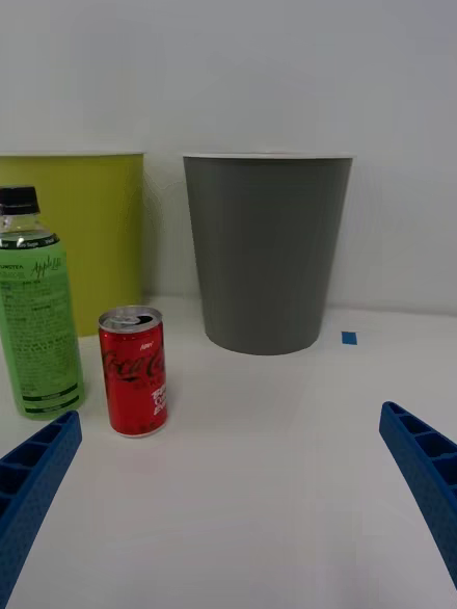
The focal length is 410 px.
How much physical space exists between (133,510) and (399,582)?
175 millimetres

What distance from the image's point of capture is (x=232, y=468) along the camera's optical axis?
324 millimetres

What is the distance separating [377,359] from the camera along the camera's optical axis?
1.609 ft

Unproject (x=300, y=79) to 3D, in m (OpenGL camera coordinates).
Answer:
(0.096, 0.298, -0.532)

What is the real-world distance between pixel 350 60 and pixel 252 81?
5.02 inches

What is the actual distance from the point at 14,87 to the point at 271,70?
1.244 ft

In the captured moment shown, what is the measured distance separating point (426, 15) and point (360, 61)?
0.281 ft

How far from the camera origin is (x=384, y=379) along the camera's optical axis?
1.463 ft

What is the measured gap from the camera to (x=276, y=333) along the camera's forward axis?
48.6 cm

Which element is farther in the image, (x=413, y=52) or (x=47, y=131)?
(x=47, y=131)

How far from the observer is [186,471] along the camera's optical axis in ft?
1.053

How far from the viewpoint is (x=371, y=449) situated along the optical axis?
34.5 centimetres

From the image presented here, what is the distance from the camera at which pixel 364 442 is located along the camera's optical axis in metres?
0.353

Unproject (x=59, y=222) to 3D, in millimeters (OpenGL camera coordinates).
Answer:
(-193, 93, -465)

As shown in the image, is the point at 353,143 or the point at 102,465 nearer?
the point at 102,465

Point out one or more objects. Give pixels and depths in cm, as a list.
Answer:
- gray bin (265, 252): 44.0 cm
- light green bin (92, 238): 49.1 cm
- small red can (135, 374): 33.1 cm

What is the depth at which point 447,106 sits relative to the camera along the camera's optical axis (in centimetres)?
51.7

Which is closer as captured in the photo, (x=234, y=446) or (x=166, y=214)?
(x=234, y=446)
